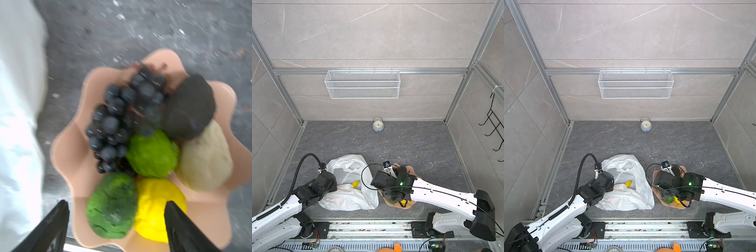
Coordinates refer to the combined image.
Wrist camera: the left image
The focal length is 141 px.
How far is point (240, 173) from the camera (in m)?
0.19
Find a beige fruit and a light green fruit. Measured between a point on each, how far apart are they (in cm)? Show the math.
Beige fruit: pixel (206, 157), depth: about 16.6 cm
Light green fruit: pixel (153, 153), depth: about 16.5 cm
Gap across the image: about 6.2 cm
Depth gap = 16.6 - 16.5 = 0.1 cm
Straight-line distance = sqrt(gap across the image^2 + depth gap^2) = sqrt(6.2^2 + 0.1^2) = 6.2 cm
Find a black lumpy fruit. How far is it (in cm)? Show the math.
Pixel: (188, 106)
Opposite edges: (166, 134), (211, 86)
Size in the image = sqrt((211 - 166)^2 + (134 - 86)^2) = 66 px
Physical size: about 7.3 cm
Depth = focal length * physical size / size in the image = 141 * 7.3 / 66 = 15.6 cm
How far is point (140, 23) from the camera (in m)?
0.25
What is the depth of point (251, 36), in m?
0.27
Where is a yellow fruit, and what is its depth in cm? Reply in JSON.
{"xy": [153, 218], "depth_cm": 15.7}
